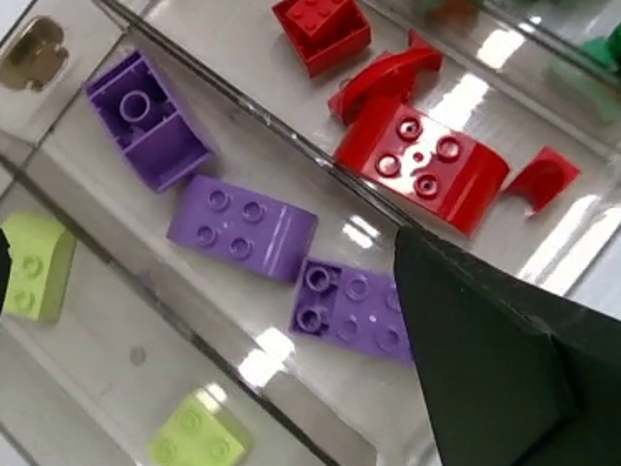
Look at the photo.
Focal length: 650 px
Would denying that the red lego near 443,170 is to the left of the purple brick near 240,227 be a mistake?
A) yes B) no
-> B
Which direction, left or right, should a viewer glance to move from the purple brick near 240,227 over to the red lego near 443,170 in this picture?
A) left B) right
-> B
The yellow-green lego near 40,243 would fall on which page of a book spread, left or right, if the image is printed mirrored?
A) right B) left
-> A
